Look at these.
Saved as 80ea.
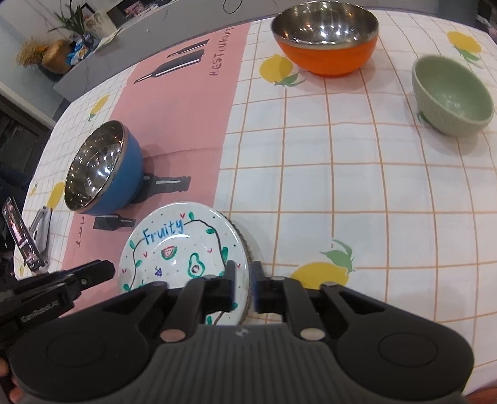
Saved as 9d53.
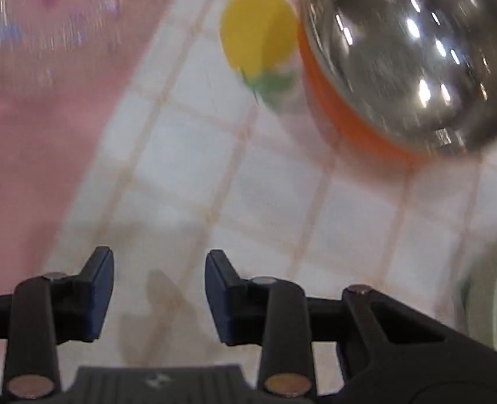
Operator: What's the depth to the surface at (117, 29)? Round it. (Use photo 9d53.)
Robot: 9 inches.
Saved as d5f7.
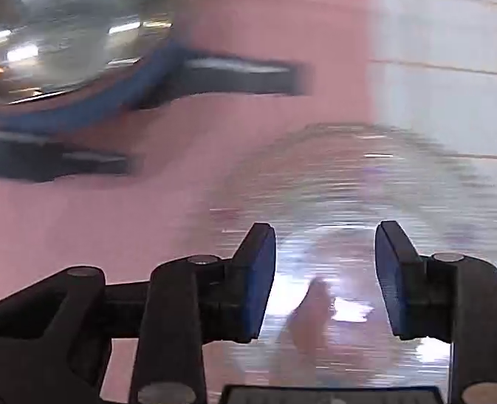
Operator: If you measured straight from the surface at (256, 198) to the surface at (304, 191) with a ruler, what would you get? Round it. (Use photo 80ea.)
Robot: 2 inches.
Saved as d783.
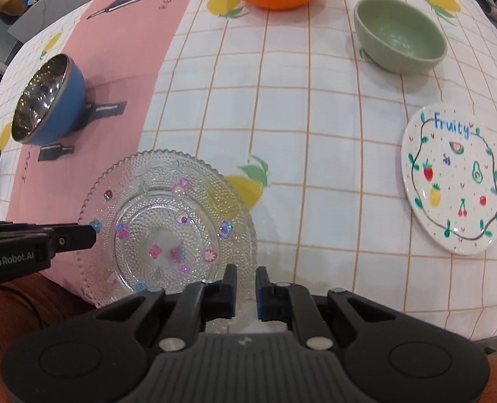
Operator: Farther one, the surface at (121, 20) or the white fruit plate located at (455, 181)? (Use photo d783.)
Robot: The surface at (121, 20).
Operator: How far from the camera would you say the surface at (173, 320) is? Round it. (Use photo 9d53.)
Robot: 9 inches.
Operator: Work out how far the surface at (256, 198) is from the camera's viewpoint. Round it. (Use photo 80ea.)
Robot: 9 inches.
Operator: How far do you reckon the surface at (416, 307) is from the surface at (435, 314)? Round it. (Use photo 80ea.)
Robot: 1 inch.
